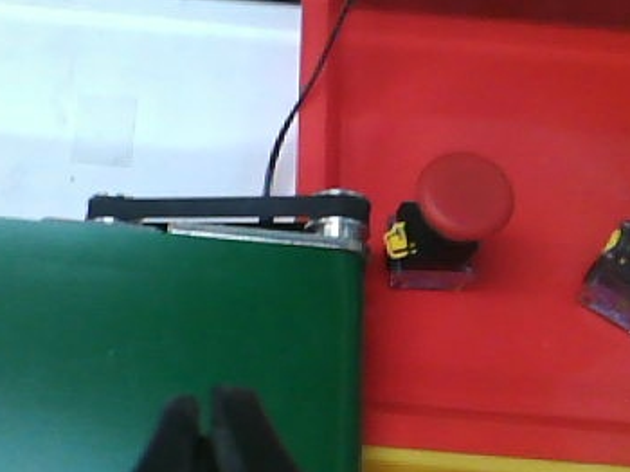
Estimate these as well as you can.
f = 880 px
### From where the camera stands, is the red-capped push button at <465, 193> or the red plastic tray closer? Answer in JSON.
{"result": "red-capped push button"}

### Set the gripper width for the red-capped push button at <465, 193>: how wide is it, in mm? Answer in JSON.
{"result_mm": 35}

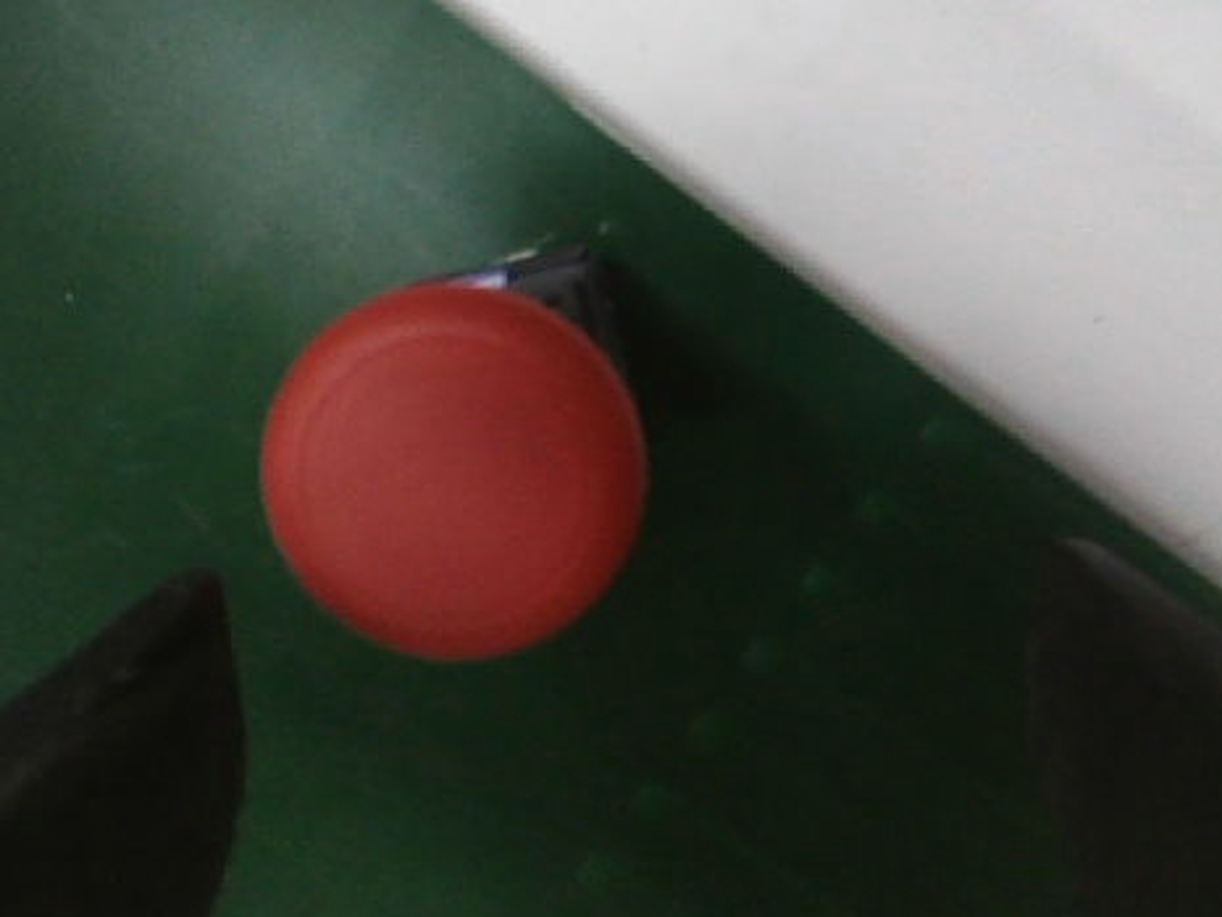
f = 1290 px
### Set the gripper width for the red button: how wide is it, in mm? Answer in JSON.
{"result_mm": 36}

